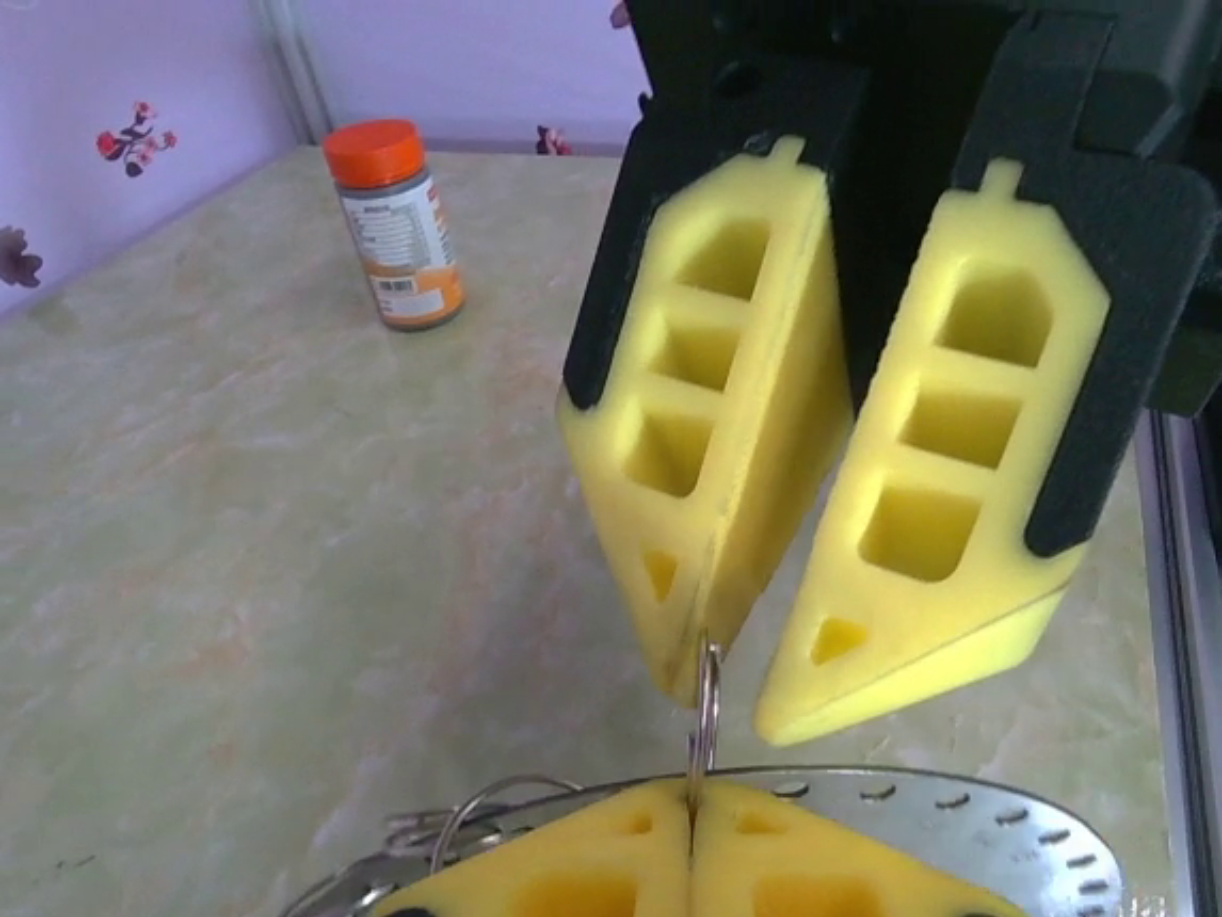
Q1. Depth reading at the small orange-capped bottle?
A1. ~0.442 meters

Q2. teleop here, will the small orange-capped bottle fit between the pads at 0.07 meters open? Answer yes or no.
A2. yes

